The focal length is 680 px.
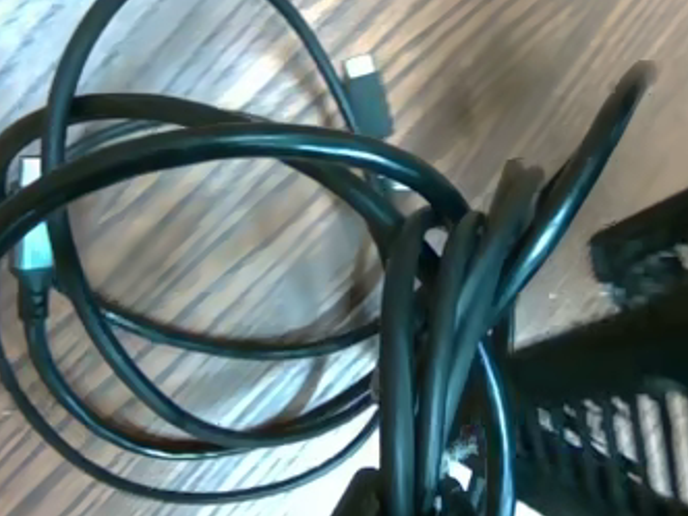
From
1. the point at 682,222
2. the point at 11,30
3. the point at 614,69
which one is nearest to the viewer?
the point at 682,222

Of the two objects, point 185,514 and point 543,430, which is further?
point 185,514

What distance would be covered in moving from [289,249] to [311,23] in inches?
2.88

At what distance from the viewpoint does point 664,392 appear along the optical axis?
0.092 metres

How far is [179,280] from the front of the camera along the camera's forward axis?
217 millimetres

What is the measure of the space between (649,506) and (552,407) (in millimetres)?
23

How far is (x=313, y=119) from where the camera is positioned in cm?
22.4

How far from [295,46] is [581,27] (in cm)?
11.4

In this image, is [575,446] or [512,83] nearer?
[575,446]

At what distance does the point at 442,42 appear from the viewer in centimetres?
23.4

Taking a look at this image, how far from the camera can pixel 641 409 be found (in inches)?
3.88

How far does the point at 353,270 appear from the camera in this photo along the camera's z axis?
0.235 m

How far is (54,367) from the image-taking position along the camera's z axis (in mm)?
204

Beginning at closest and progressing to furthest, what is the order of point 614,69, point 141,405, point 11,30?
point 11,30, point 141,405, point 614,69

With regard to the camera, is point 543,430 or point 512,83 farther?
point 512,83

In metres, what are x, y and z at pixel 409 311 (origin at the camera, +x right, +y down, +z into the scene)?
(0.010, 0.008, 0.097)

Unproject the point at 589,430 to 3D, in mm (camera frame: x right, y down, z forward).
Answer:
(42, 30, 112)

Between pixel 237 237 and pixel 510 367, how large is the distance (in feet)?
0.406

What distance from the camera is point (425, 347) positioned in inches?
3.78

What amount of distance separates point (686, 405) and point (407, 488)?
4.2cm

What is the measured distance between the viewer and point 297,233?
0.745ft

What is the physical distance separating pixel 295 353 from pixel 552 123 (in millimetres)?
130

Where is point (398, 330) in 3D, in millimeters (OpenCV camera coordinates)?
(8, 10, 95)
